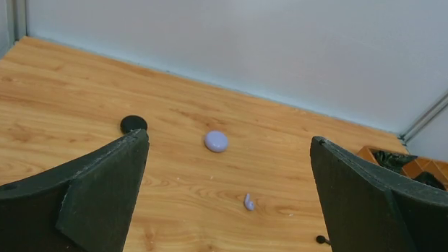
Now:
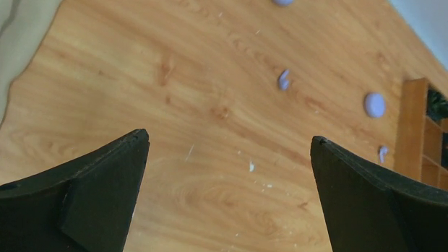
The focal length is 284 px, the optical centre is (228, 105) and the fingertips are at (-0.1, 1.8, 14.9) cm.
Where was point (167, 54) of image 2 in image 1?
[147, 224]
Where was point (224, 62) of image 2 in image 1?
[194, 210]
